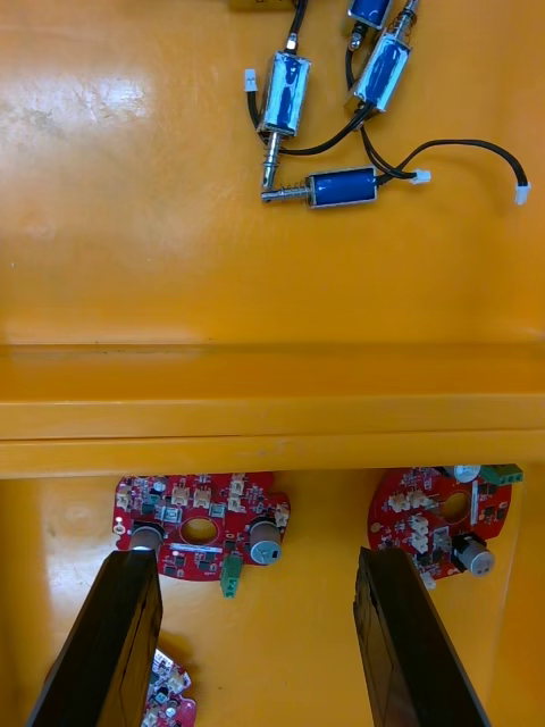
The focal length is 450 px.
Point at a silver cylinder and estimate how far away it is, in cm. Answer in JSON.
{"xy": [263, 541], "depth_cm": 22.5}
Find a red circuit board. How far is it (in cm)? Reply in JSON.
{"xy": [487, 511], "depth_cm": 25.5}
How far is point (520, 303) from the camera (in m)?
0.230
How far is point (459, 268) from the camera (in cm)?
22.3
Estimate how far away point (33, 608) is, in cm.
25.2
